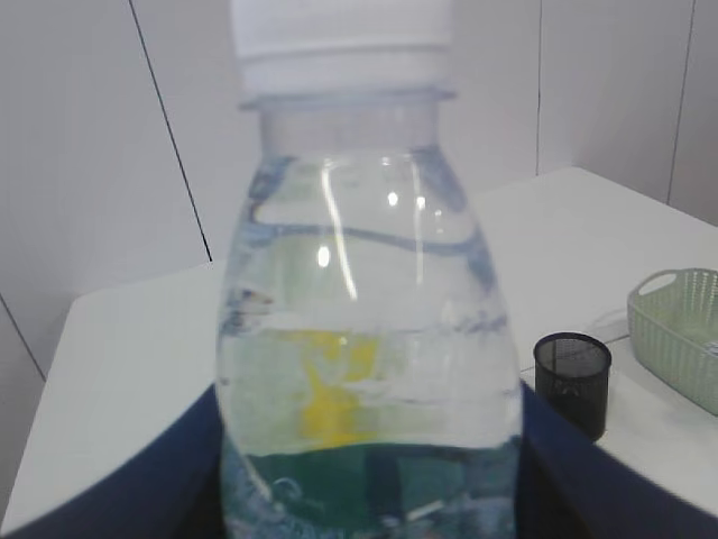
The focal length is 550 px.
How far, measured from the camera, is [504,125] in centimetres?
120.4

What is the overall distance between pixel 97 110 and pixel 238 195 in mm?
292

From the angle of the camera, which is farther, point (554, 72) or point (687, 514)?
point (554, 72)

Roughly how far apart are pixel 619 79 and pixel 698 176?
40.3cm

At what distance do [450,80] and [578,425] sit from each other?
72.9cm

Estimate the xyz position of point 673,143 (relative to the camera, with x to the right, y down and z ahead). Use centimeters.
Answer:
(75.9, -26.2, 134.9)

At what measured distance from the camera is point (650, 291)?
0.752m

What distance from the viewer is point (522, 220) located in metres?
1.152

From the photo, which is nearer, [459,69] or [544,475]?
[544,475]

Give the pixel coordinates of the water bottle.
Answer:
(366,337)

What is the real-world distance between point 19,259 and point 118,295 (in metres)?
0.186

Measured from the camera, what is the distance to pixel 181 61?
0.975 meters

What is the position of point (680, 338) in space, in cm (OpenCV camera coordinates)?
(36.7, 10.0, 63.8)

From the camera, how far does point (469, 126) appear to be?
1.182 meters

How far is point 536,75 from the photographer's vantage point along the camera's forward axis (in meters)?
1.163

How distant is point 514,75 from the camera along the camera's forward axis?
1.149 meters

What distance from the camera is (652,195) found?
4.644 feet

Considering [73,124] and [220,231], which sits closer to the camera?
[73,124]
